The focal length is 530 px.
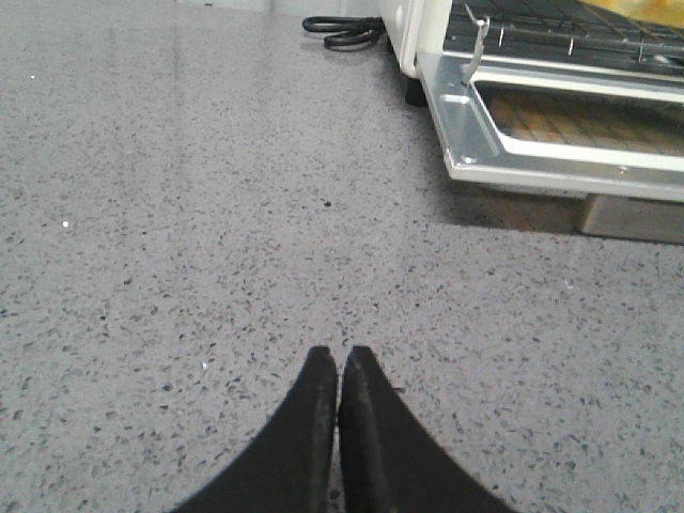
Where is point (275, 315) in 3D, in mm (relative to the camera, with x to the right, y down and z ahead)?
(-25, 30, 196)

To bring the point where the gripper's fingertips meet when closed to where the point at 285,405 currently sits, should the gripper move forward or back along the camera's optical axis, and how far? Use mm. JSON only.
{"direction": "back", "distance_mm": 30}

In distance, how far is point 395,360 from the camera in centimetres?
18.4

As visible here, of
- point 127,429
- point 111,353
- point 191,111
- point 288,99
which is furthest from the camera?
point 288,99

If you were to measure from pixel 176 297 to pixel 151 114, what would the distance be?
0.177m

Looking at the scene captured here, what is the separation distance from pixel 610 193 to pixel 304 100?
8.63 inches

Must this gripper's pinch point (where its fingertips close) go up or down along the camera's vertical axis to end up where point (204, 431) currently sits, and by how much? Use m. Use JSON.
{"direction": "down", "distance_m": 0.024}

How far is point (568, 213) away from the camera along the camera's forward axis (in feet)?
0.916

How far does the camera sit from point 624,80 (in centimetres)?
36.5

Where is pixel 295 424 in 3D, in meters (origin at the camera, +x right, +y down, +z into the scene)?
(-0.007, 0.029, 0.080)

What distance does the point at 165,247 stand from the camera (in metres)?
0.223

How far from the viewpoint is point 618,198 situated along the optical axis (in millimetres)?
249

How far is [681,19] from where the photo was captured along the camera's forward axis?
1.109 feet

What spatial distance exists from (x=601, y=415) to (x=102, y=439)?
0.153m

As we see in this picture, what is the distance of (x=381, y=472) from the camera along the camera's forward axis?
6.9 centimetres

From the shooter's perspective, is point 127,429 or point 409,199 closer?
point 127,429

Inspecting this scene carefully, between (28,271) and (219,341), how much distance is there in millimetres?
82

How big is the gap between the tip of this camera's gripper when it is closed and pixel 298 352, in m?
0.068

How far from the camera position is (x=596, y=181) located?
0.791ft

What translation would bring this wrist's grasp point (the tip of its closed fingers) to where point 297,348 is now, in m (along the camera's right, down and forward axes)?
(-0.015, 0.007, 0.067)

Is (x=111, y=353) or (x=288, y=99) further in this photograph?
(x=288, y=99)

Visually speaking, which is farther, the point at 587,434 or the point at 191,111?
the point at 191,111

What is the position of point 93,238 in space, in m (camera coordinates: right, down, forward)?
(-0.105, 0.002, 0.223)

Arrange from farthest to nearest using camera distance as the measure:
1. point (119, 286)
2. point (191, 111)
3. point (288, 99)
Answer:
point (288, 99) > point (191, 111) > point (119, 286)

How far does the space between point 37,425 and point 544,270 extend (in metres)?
0.200

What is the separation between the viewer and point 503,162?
0.242 meters

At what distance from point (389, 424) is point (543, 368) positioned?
0.126m
